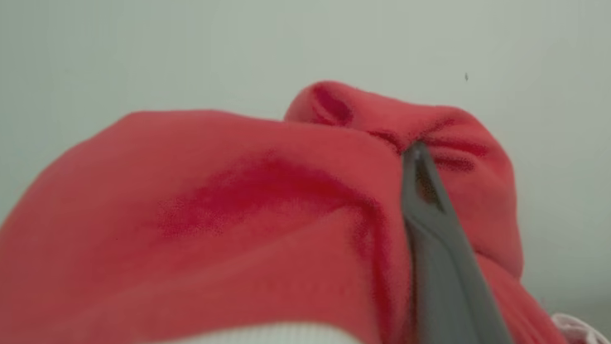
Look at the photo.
What's the camera depth reading for pixel <600, 133>?
427 millimetres
So how far away from us is pixel <371, 73> in this picture?
427 millimetres
Tell me how far into the scene pixel <262, 99> sits, measured from the camera.
449 millimetres
